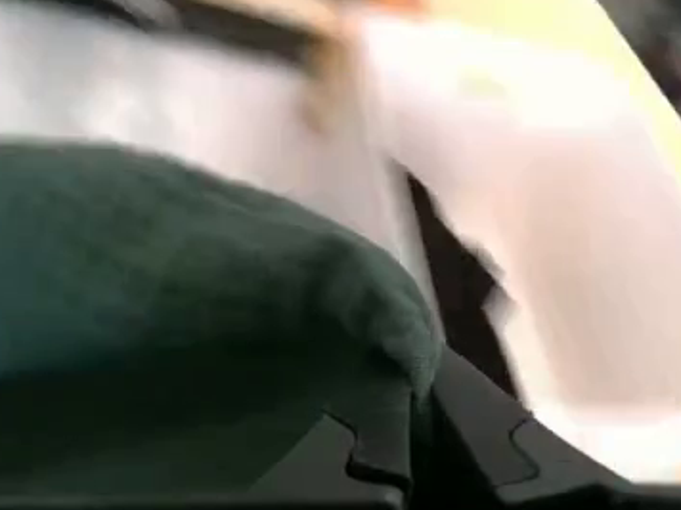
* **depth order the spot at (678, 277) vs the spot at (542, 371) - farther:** The spot at (542, 371).
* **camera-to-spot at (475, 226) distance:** 73 cm.
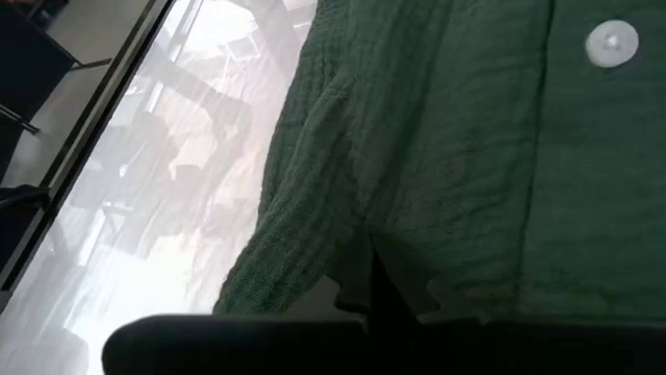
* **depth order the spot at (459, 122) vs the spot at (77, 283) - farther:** The spot at (77, 283).
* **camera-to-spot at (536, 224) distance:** 10 cm.
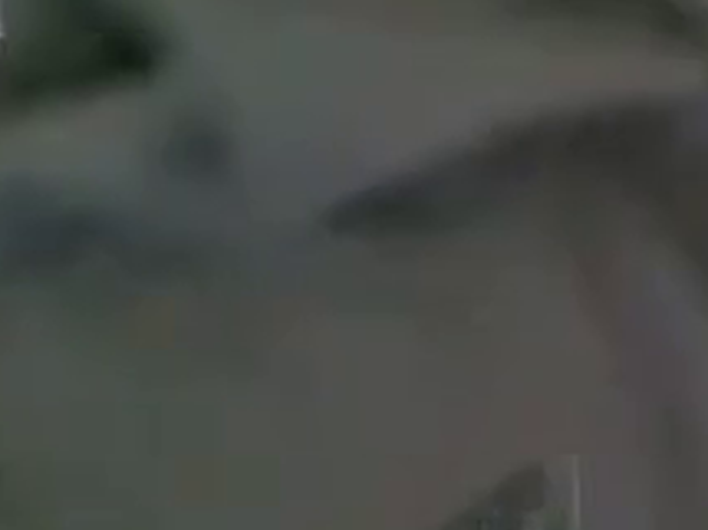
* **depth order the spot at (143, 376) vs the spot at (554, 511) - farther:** The spot at (143, 376).
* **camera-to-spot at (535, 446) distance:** 20 cm.
